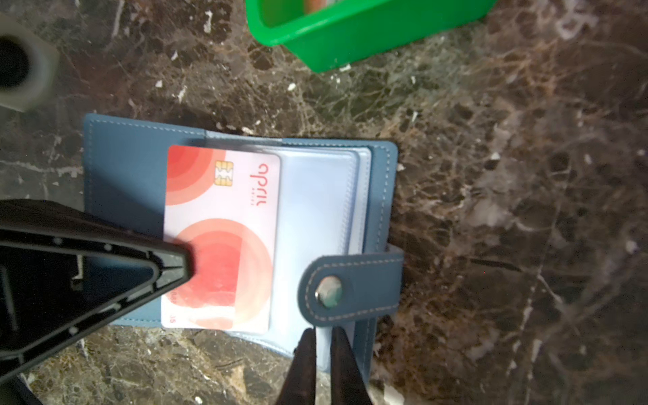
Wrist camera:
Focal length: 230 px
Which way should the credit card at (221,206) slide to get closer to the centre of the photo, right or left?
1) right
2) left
1) right
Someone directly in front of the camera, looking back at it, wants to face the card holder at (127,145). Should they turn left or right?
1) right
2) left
1) right
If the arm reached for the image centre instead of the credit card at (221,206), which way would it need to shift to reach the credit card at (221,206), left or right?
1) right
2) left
2) left
